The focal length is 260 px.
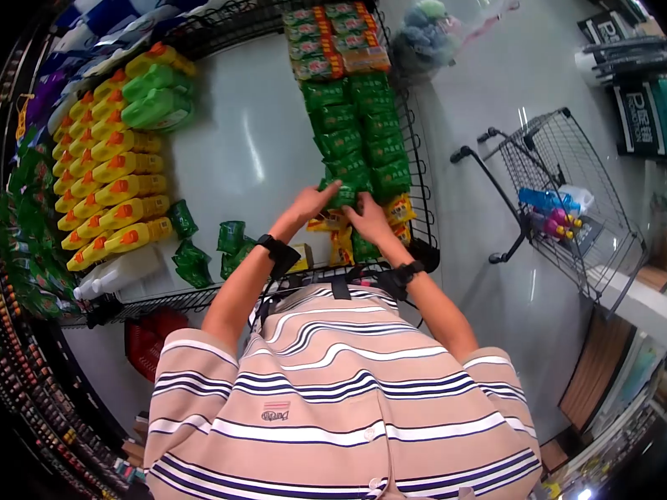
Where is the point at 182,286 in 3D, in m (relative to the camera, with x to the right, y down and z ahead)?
(-0.515, 0.122, 0.756)

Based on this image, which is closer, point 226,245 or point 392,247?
point 392,247

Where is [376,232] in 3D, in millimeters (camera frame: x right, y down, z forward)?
(81, -33, 483)

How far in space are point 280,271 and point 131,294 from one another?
2.329 feet

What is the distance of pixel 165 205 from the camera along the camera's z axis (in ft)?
2.148

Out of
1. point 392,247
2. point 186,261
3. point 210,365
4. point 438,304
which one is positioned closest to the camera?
point 210,365

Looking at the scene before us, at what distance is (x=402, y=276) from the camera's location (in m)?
0.461

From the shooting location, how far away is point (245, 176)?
998 millimetres

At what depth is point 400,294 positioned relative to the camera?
495 millimetres

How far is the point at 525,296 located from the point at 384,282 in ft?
6.225

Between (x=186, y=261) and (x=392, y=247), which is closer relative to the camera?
(x=392, y=247)

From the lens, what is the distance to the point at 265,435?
164 millimetres

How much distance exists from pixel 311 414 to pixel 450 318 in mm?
303

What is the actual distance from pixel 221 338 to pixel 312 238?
1.420ft

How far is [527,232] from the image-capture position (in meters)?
0.992

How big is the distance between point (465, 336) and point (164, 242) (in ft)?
2.779

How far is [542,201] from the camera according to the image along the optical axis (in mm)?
802

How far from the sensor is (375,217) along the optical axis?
0.497 metres

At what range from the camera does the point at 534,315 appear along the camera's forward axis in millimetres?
1675

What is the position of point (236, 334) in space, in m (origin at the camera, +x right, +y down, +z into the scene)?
(-0.153, 0.131, 0.366)

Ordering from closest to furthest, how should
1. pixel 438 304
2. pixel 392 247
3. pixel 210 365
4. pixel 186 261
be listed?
pixel 210 365 < pixel 438 304 < pixel 392 247 < pixel 186 261

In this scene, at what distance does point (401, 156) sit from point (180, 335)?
1.882 feet
